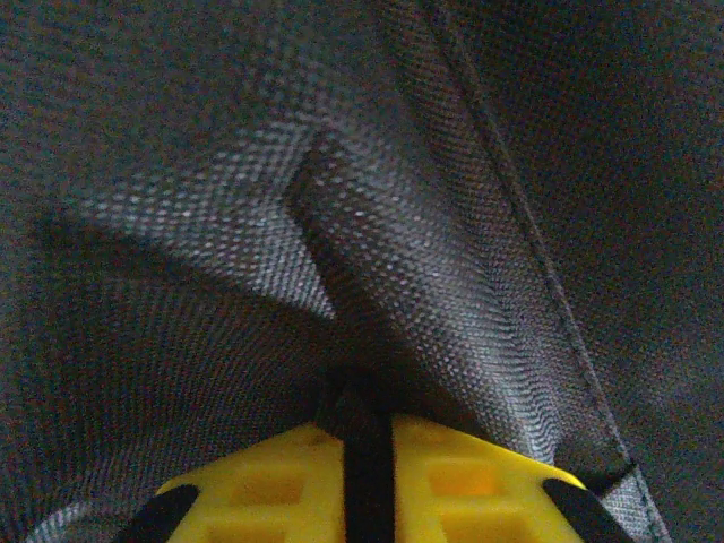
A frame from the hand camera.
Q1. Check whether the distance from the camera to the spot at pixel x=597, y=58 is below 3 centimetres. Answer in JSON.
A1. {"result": false}

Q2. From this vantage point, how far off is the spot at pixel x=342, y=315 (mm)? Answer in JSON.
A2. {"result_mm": 74}

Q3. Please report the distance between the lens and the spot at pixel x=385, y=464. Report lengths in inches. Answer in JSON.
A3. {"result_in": 3.1}

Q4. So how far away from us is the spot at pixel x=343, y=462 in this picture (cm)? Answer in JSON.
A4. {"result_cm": 7.4}

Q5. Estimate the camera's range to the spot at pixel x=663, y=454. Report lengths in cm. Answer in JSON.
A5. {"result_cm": 10.1}

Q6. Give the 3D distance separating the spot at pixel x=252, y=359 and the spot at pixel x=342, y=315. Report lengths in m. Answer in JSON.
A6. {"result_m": 0.018}

